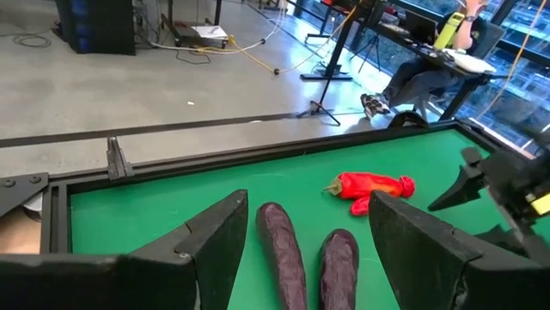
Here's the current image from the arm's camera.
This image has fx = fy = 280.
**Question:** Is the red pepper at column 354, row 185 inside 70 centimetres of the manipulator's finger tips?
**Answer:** yes

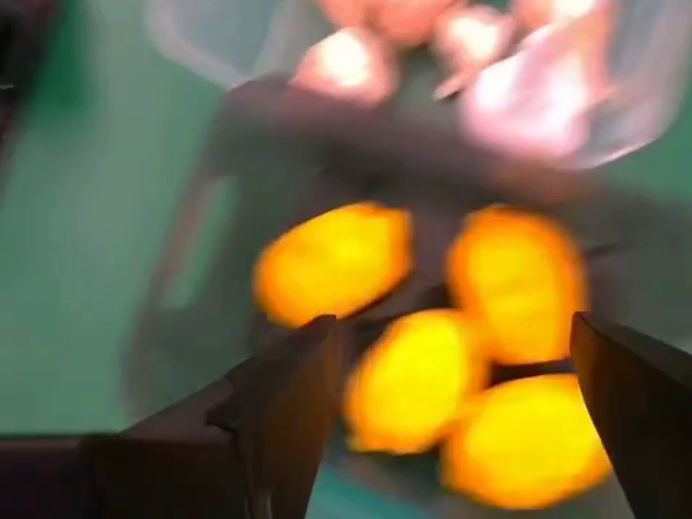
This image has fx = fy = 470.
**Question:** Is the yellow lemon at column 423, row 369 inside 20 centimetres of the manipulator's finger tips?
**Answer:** yes

